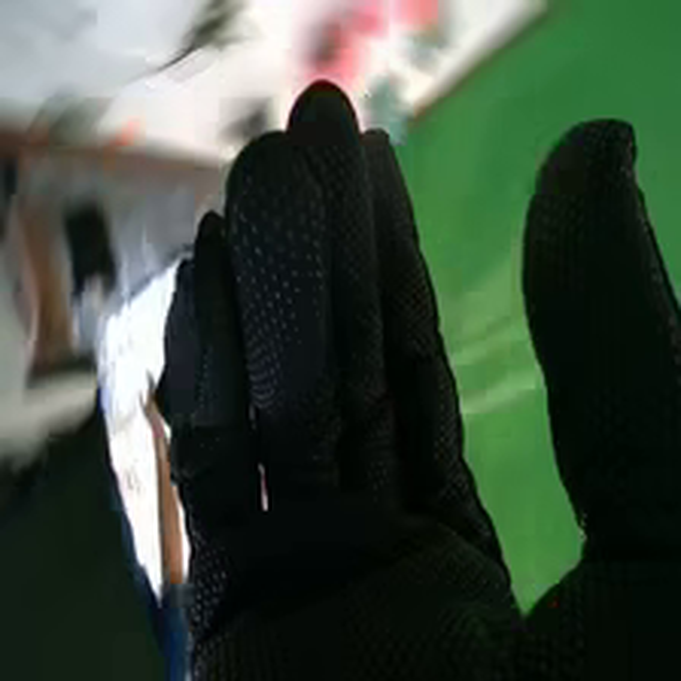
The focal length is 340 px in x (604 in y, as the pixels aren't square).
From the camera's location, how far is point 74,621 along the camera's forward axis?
2.389 feet

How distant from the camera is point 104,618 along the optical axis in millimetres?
771

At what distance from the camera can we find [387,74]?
0.34 m

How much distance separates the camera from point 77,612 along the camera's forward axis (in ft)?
2.41
